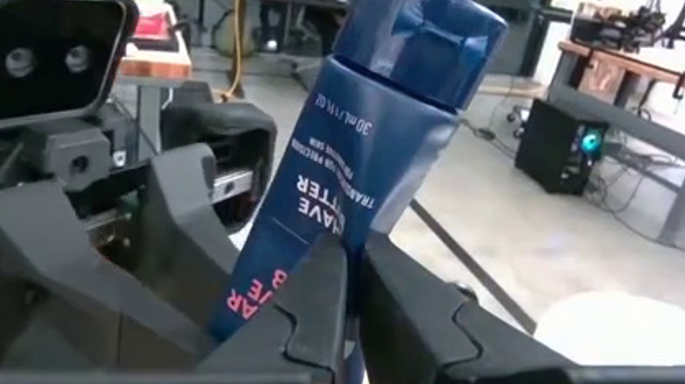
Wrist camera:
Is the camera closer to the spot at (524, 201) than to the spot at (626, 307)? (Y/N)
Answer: N
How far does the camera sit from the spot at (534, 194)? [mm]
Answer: 3365 mm
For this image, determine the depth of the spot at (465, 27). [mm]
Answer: 97 mm
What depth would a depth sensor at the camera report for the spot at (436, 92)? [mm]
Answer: 99 mm
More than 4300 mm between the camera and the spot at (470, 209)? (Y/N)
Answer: N
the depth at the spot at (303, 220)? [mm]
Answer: 109 mm
